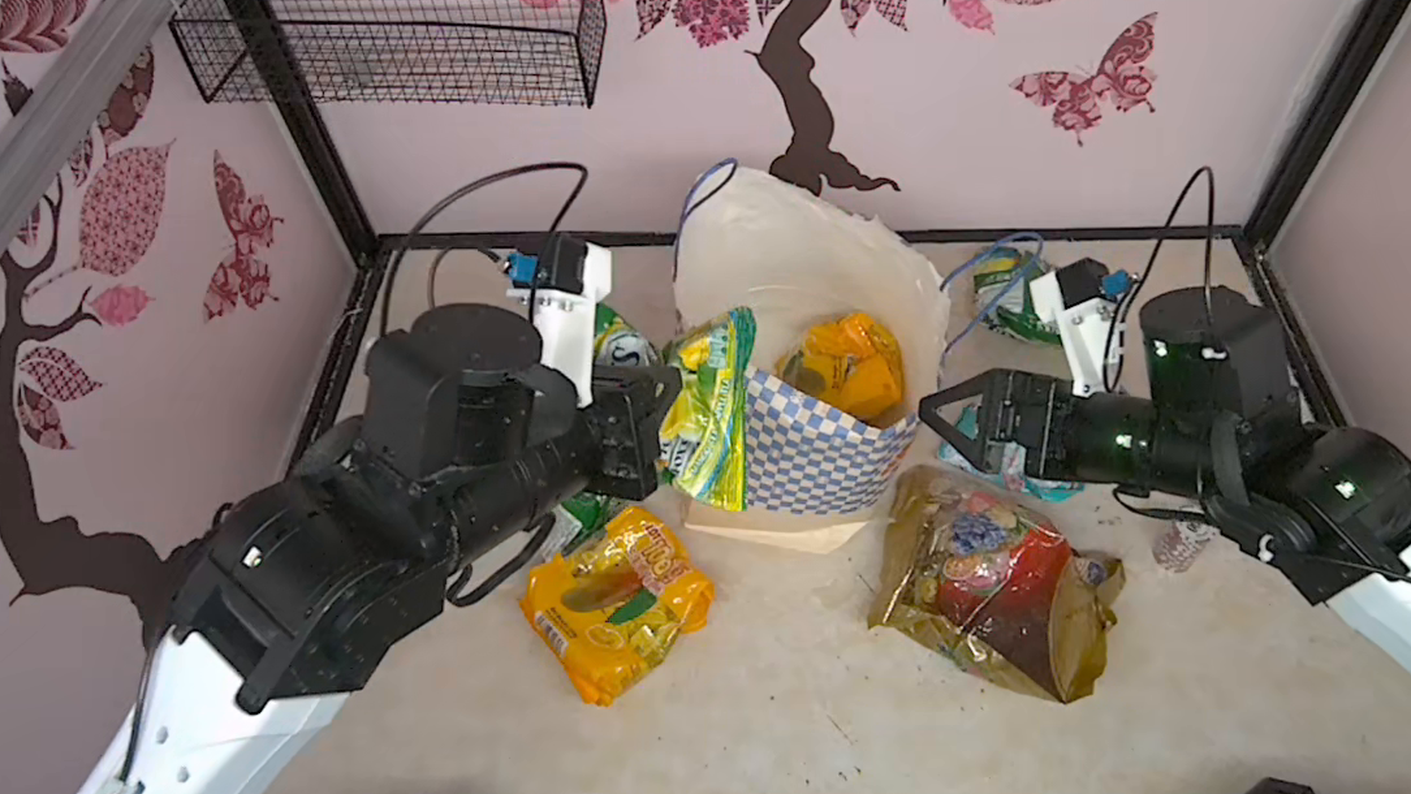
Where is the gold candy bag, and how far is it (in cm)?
(970, 568), 87.7 cm
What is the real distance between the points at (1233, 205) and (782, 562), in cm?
79.5
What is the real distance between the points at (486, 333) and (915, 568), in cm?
56.3
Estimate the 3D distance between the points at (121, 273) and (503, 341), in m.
0.61
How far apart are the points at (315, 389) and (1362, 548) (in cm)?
110.1
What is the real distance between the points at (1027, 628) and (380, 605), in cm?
61.9
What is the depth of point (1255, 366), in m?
0.50
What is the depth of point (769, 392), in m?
0.79
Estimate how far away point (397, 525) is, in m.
0.42
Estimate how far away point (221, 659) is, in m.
0.38
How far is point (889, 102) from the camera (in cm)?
113.6
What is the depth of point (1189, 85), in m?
1.14
